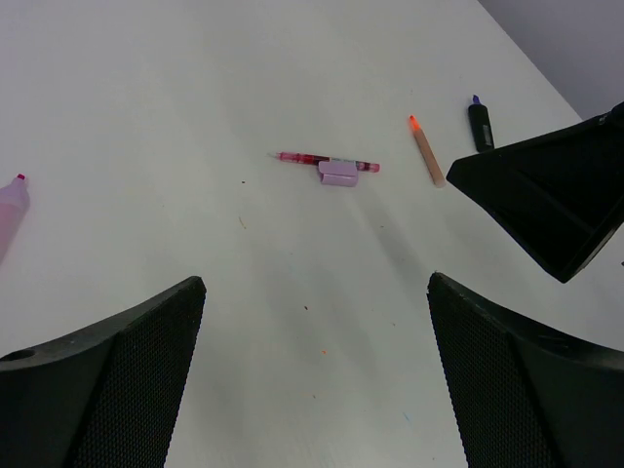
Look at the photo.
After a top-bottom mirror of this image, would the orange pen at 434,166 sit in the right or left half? right
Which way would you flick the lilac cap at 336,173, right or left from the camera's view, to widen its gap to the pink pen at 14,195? right
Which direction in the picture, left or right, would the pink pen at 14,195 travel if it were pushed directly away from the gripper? left
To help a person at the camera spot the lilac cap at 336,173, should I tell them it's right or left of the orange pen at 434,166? left
